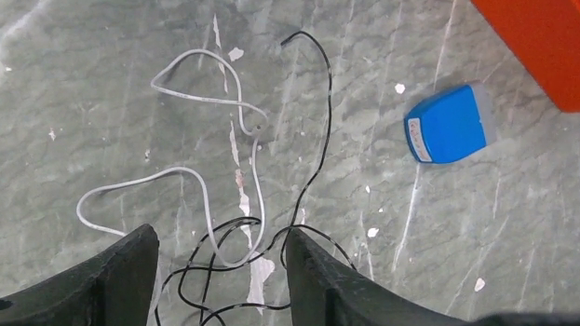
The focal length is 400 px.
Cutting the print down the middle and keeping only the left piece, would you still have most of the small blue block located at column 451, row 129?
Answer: no
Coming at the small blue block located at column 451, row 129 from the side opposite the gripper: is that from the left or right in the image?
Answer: right
